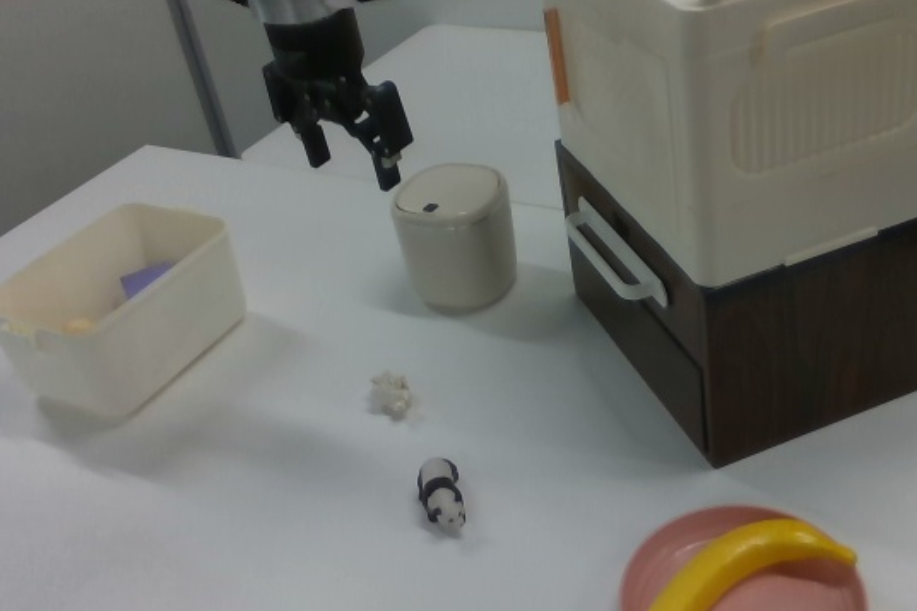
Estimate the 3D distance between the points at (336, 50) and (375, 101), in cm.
5.2
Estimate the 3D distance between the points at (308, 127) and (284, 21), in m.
0.152
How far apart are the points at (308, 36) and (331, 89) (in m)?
0.061
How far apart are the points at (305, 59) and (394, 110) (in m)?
0.084
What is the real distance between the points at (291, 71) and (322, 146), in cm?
12.7
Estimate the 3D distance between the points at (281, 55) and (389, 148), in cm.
11.6
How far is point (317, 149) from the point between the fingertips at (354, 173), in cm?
4.6
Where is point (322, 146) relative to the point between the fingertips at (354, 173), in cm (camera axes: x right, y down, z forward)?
-3.4, -2.7, 1.7
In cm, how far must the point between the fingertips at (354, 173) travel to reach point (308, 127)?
6.0
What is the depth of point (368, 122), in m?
0.903
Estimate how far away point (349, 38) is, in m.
0.864
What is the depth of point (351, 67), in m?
0.872
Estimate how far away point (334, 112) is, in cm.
89.3
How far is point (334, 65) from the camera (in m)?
0.861
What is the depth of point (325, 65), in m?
0.858
